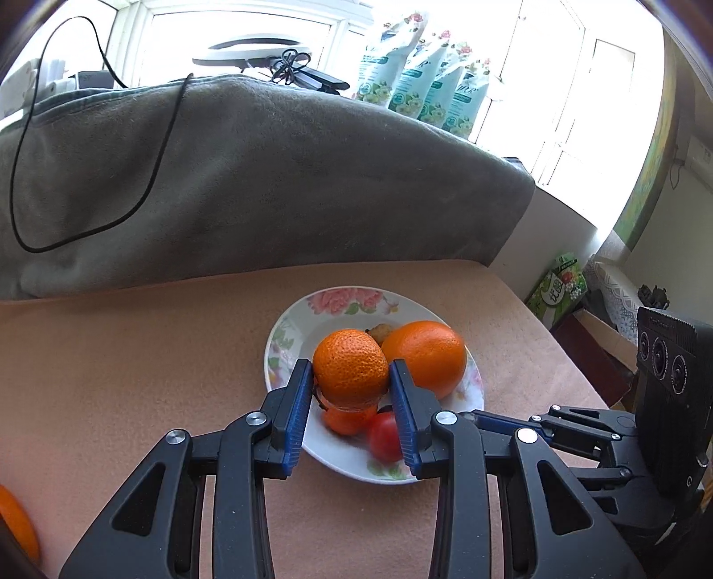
I'd like the distance from the camera to point x=140, y=179. (Unit: mm) Leave out the unit. 150
the depth at the grey blanket @ x=268, y=178, in mm? Leave out the unit. 195
farther from camera: the bumpy tangerine @ x=348, y=352 than the green box @ x=557, y=290? No.
From where this photo was taken, how far away is the flowered plate @ x=290, y=321, in mm? Leave out the unit. 211
What distance separates point x=456, y=226 from the camera, in mm? Leave out the unit. 351
Depth to point x=369, y=81, please. (Unit: mm) Leave out the unit. 334
Between the flowered plate @ x=290, y=321 and the bumpy tangerine @ x=348, y=352, how far is it, in mm? Leave out the unit. 113
